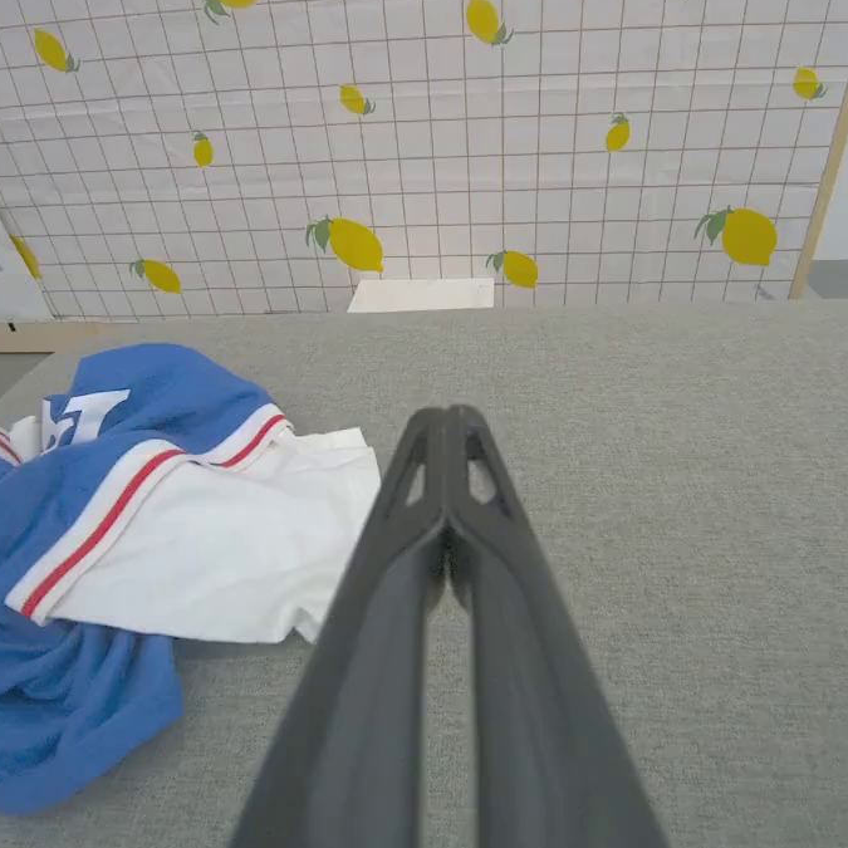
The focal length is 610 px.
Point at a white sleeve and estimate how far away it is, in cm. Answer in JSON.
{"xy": [222, 565], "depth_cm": 24.2}
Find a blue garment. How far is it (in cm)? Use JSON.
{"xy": [39, 697], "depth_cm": 21.6}
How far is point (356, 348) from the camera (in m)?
0.419
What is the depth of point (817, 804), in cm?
18.1
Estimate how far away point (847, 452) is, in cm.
29.5
